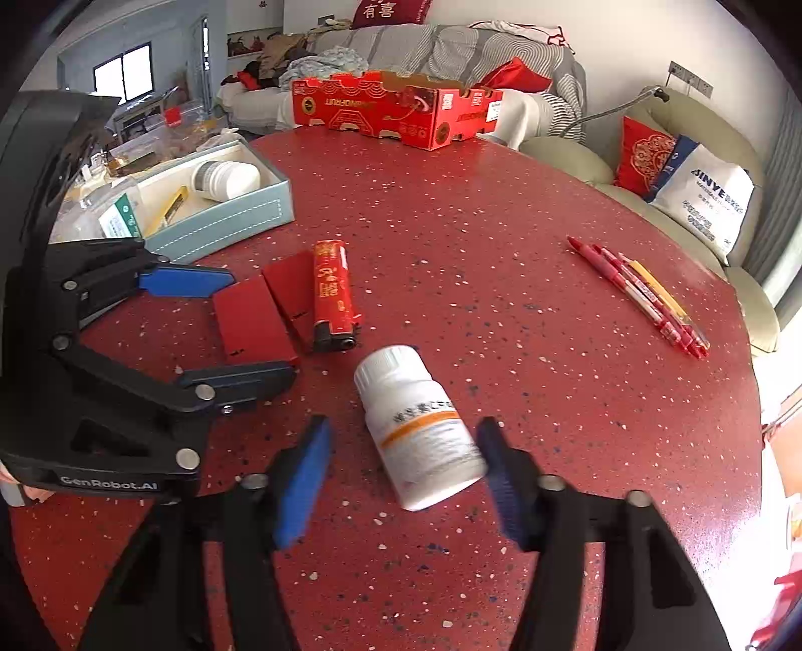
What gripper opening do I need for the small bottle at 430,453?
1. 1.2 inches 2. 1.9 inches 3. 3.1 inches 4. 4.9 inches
1.
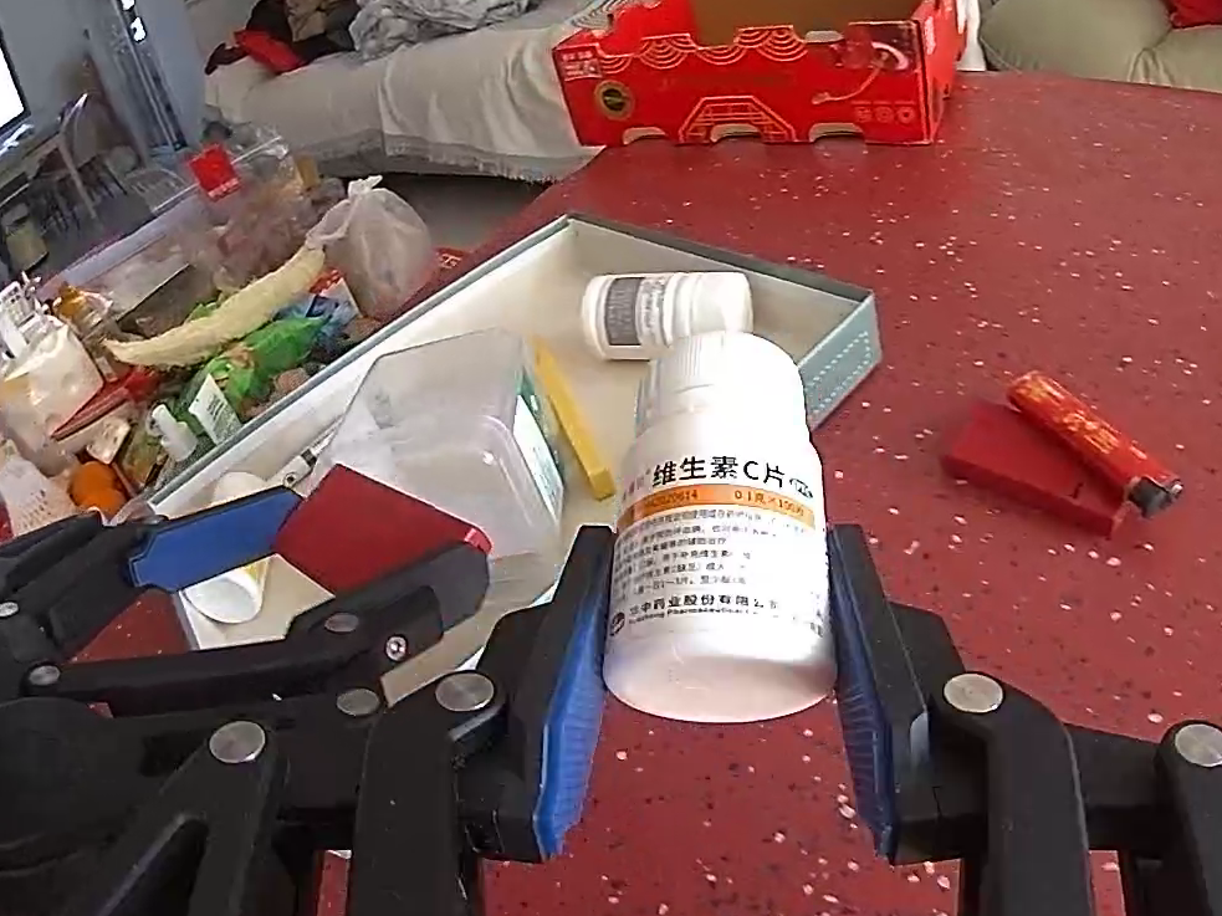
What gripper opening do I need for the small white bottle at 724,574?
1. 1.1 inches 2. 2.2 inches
1.
